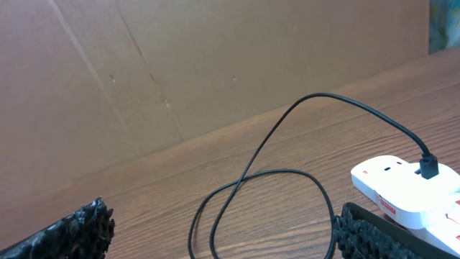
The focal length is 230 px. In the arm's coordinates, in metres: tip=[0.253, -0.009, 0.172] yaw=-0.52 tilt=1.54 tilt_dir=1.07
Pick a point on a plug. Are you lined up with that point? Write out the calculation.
Plug: pixel (428, 161)
Going straight down, the gripper lands: below the picture
Gap right in the picture ≈ 0.155 m
Gap up in the picture ≈ 0.110 m
Picture right, in the arm's axes = (cos(yaw), sin(yaw)) = (cos(-0.52), sin(-0.52)) = (0.868, -0.497)
Picture up, in the arm's axes = (-sin(yaw), cos(yaw)) = (0.497, 0.868)
Move = gap right × picture right + gap up × picture up = 0.155 × (0.868, -0.497) + 0.110 × (0.497, 0.868) = (0.189, 0.018) m
New position = tip + move = (0.253, -0.009) + (0.189, 0.018) = (0.442, 0.009) m
Length of the move = √(0.189² + 0.018²) = 0.190 m
Lined up (within 0.02 m)? 0.190 ≥ 0.02, so no
